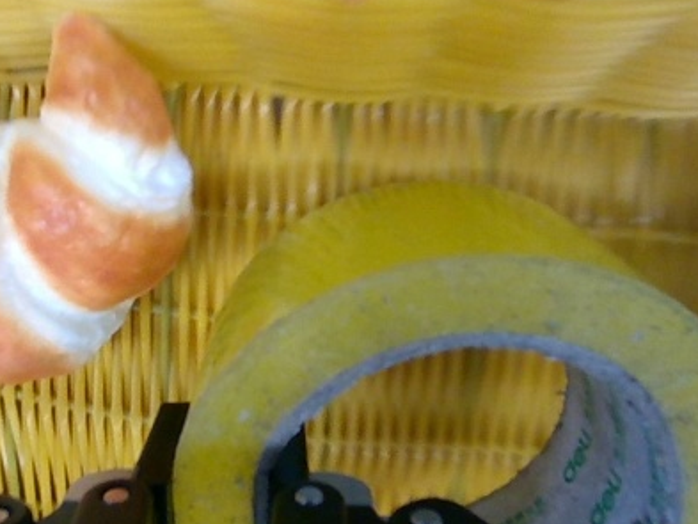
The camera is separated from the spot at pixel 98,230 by 6 inches.
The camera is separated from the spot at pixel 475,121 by 7 inches.
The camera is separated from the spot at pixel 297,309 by 5 inches.
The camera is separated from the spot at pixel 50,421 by 8 inches.
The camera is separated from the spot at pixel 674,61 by 6 inches.
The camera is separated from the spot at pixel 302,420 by 5 inches.
